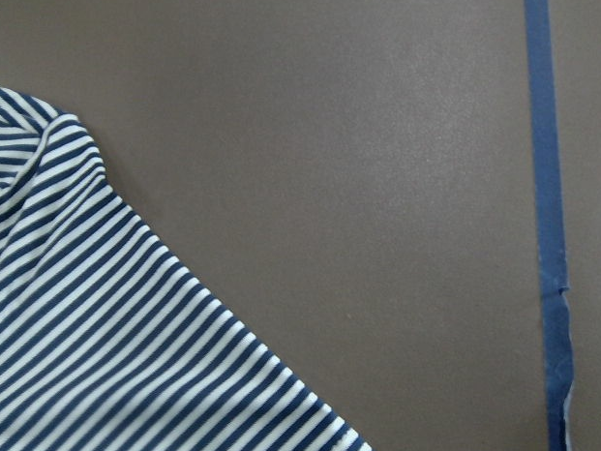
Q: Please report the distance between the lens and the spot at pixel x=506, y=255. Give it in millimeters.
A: 171 mm
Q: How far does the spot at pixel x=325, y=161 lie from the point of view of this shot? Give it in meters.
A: 0.186 m
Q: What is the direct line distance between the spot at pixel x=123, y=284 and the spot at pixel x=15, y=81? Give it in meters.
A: 0.114 m
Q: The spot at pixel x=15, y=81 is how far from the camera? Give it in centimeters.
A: 20.9 cm
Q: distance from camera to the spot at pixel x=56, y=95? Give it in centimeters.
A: 20.5 cm
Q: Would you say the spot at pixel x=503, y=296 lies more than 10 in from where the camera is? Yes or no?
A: no
